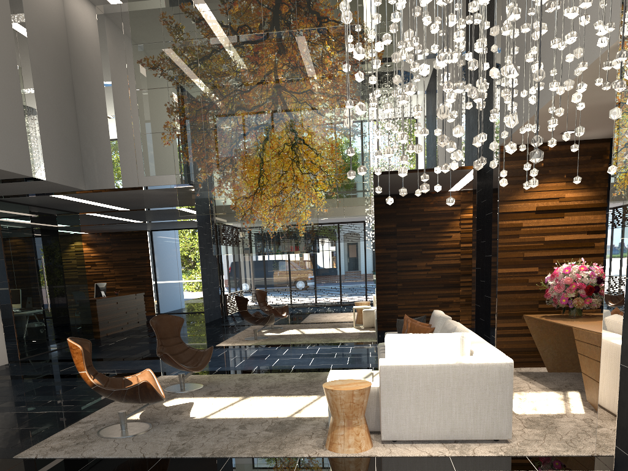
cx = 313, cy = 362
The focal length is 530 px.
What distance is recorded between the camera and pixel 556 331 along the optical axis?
650cm

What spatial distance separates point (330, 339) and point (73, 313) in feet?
19.9

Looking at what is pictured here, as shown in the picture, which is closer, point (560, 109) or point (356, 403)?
point (560, 109)

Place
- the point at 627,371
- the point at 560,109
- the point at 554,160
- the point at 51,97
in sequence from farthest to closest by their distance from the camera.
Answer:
the point at 51,97 > the point at 554,160 > the point at 627,371 > the point at 560,109

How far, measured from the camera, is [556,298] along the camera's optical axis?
19.7 feet

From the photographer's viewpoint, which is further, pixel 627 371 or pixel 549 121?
pixel 627 371

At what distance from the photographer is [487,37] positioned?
700 centimetres

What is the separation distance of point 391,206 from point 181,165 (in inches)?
193

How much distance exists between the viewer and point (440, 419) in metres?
4.21

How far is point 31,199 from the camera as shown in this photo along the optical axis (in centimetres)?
928

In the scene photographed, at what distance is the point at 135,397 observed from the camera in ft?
15.5

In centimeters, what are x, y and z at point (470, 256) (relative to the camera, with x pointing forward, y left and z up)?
(1087, -322, 219)

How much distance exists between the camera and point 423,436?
4256 mm

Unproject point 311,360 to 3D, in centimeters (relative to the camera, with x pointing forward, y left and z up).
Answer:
(825, 3, 4)

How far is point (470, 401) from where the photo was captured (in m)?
4.16

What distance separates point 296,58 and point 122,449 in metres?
5.53

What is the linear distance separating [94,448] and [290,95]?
523 cm

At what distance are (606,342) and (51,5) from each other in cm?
873

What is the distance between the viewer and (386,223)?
10944mm

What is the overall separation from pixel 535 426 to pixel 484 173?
167 inches

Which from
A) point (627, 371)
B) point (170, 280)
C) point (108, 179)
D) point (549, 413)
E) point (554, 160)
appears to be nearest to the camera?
point (627, 371)

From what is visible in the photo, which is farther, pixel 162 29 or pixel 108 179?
pixel 108 179

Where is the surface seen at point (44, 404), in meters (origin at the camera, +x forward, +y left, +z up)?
(6.19, 3.16, -0.49)
